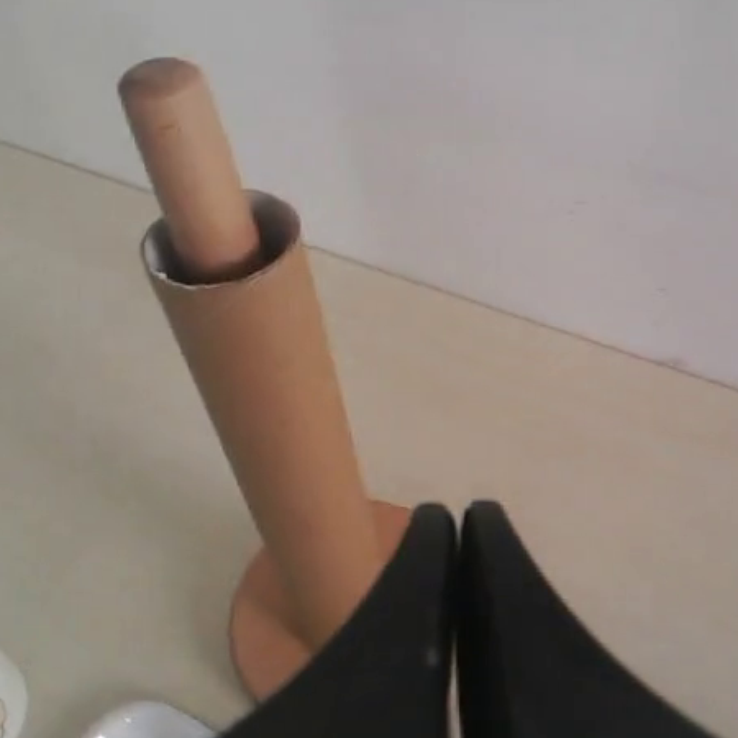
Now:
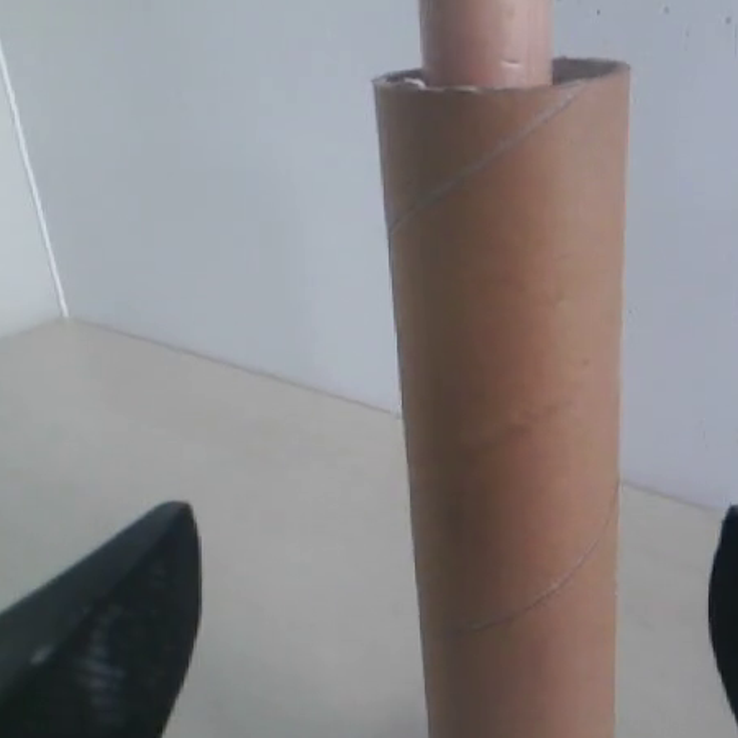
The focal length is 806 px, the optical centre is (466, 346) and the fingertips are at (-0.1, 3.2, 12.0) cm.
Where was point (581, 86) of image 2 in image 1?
[258, 276]
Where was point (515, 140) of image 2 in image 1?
[223, 309]
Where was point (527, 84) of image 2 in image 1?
[231, 258]
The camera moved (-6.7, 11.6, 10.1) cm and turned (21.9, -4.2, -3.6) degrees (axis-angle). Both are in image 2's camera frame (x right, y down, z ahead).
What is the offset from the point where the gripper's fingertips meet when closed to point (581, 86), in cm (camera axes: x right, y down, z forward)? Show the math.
Same point in image 1: (258, 276)
Lens distortion: small
With the camera's turn undone = (258, 276) rotated by (-21.9, 4.2, 3.6) degrees = (309, 578)
Disparity in y = 578 - 86 = 492 px
Pixels from centre = 578 - 346 = 232 px
Depth = (focal length * move down - pixels from centre * move ahead) / disparity = (806 * 11.6 - 232 * 10.1) / 492 = (9349.6 - 2343.2) / 492 = 7006.4 / 492 = 14.2 cm
Right of the camera = (x - centre x) * depth / focal length = (581 - 466) * 14.2 / 806 = 2.0 cm
Down from the camera = (y - centre y) * depth / focal length = (86 - 346) * 14.2 / 806 = -4.6 cm
Offset = (right, down, depth) - fingertips = (2.0, -4.6, 14.2) - (-0.1, 3.2, 12.0) = (2.1, -7.8, 2.2) cm
If I closed now, would that point be between the fingertips? no
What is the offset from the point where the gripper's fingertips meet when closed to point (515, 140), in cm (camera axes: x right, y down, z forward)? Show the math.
Same point in image 1: (223, 309)
Lens distortion: small
With the camera's turn undone = (223, 309) rotated by (-21.9, 4.2, 3.6) degrees = (268, 611)
Disparity in y = 611 - 140 = 471 px
Pixels from centre = 611 - 346 = 265 px
Depth = (focal length * move down - pixels from centre * move ahead) / disparity = (806 * 11.6 - 265 * 10.1) / 471 = (9349.6 - 2676.5) / 471 = 6673.1 / 471 = 14.2 cm
Right of the camera = (x - centre x) * depth / focal length = (515 - 466) * 14.2 / 806 = 0.9 cm
Down from the camera = (y - centre y) * depth / focal length = (140 - 346) * 14.2 / 806 = -3.6 cm
Offset = (right, down, depth) - fingertips = (0.9, -3.6, 14.2) - (-0.1, 3.2, 12.0) = (1.0, -6.8, 2.2) cm
If I closed now, would that point be between the fingertips? no
